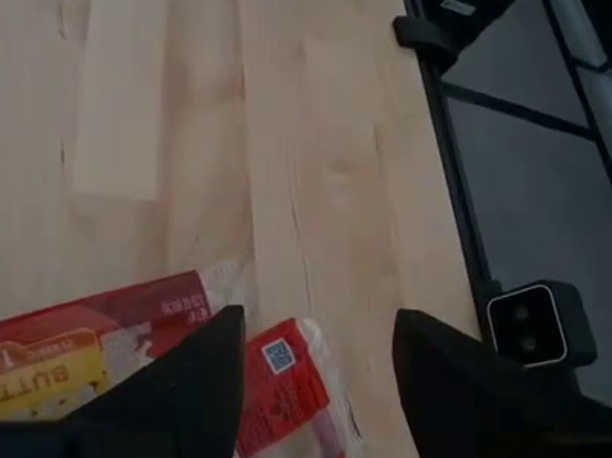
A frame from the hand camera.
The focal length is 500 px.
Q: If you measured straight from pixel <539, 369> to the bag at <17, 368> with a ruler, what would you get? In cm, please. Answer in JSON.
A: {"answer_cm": 25.4}
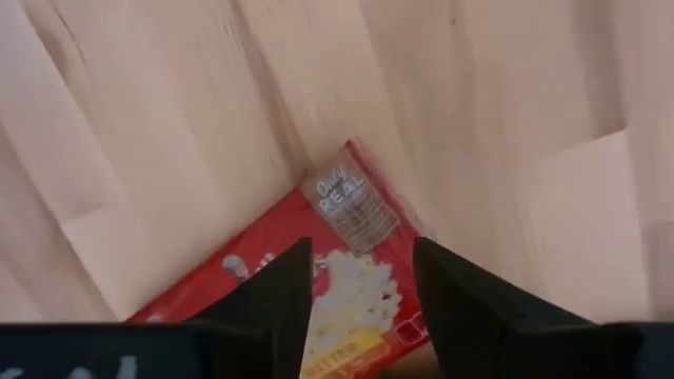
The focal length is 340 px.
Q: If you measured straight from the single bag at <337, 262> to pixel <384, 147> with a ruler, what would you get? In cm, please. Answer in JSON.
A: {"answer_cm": 5.6}
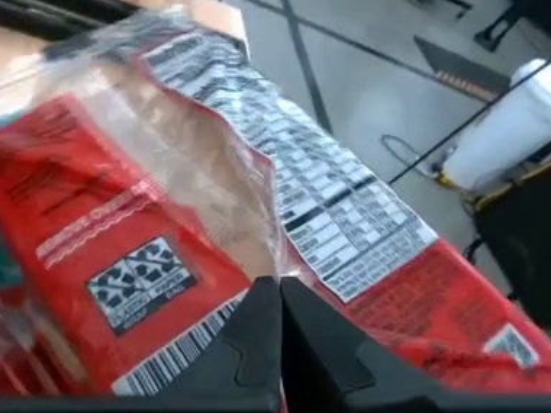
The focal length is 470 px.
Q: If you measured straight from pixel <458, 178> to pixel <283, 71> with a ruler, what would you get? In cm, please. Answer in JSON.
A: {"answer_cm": 105.5}
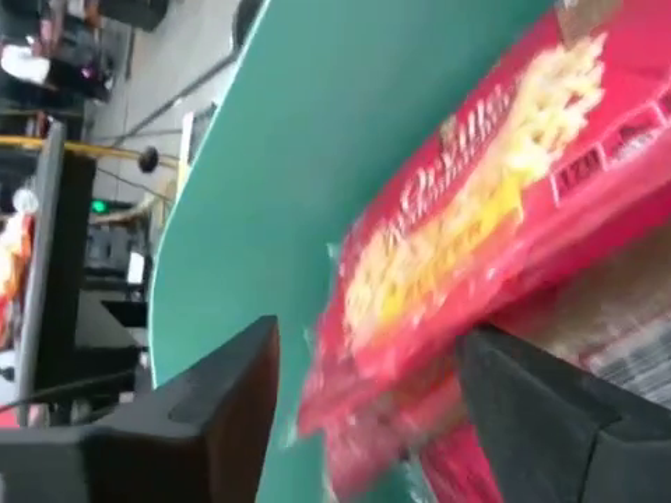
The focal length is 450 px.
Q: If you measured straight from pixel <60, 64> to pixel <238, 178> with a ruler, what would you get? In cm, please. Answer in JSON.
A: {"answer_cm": 561.5}
